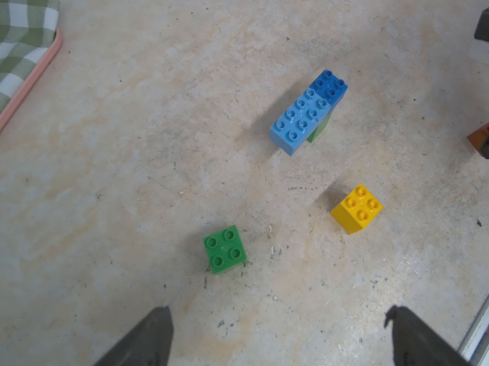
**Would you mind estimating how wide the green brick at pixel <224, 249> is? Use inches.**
1.2

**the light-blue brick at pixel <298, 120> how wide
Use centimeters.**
3.2

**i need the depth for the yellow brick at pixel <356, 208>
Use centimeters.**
24.6

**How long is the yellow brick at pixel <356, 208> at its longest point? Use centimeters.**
4.4

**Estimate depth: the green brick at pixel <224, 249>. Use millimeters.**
221

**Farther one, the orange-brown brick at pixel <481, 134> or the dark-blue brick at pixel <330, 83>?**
orange-brown brick

